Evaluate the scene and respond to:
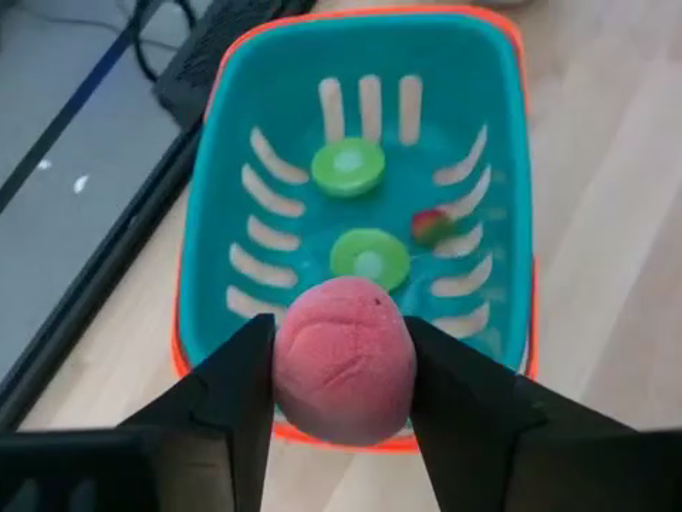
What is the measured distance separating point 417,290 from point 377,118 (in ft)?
0.397

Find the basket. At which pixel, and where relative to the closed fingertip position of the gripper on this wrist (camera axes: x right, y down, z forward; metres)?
[272,171], offset (-0.048, -0.078, 0.202)

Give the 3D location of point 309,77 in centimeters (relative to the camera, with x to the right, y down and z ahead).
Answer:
(-2.1, -11.4, 29.5)

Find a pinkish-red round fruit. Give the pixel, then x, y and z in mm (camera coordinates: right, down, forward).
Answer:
[344,360], at (0, 20, 86)

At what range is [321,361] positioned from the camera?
87mm

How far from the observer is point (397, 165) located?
32.9cm

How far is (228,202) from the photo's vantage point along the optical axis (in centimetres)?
25.9

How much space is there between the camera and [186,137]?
0.338 m

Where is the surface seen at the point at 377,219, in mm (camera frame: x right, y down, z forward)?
(24, -25, 320)

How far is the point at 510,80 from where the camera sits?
0.233m

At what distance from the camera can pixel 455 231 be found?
30.1 centimetres

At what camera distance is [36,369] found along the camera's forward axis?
0.299 meters

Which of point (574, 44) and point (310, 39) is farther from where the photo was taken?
point (574, 44)

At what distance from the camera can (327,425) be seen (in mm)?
87

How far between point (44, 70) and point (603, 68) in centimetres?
183.4

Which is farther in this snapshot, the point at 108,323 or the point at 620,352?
the point at 108,323

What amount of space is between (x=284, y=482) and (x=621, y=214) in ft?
0.883

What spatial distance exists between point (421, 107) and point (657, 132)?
0.514 ft

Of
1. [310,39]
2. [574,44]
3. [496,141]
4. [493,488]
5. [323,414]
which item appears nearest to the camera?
[493,488]
